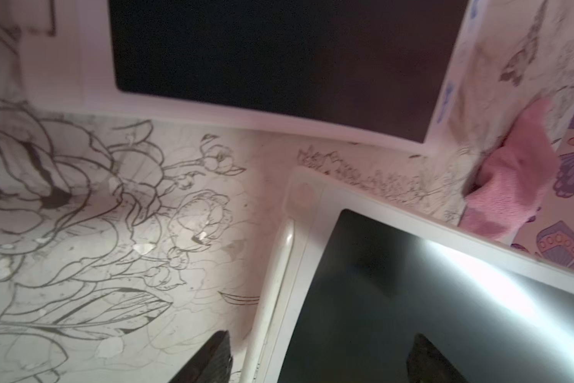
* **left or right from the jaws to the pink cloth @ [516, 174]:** Right
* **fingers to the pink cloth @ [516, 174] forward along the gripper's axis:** 21cm
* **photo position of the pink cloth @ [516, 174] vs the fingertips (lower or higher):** Higher
